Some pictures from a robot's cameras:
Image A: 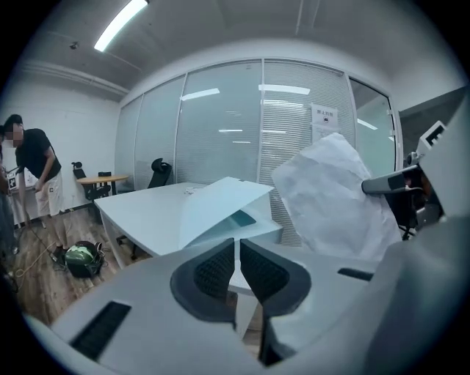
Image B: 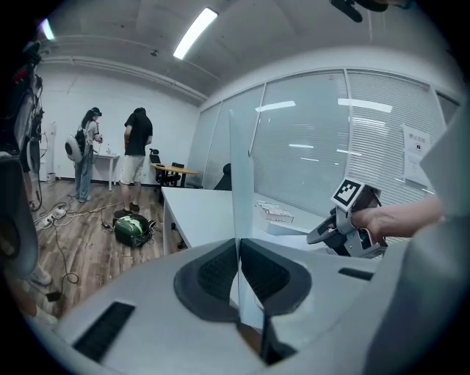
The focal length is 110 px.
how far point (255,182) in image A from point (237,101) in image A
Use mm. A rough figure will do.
About 947 millimeters.

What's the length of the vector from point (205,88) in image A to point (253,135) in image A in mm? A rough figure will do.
It comes to 960 millimeters.

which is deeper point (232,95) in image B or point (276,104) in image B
Point (232,95) in image B, I'd say.

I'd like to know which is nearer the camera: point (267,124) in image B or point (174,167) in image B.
Point (267,124) in image B is nearer the lens.

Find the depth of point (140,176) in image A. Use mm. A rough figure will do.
Around 1626 millimeters.

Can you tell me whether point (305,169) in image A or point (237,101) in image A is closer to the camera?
Point (305,169) in image A is in front.

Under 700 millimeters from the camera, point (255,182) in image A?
No.

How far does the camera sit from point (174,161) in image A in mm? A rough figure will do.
It's 1376 millimeters away.

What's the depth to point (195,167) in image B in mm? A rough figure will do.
Somewhere near 2649 millimeters.

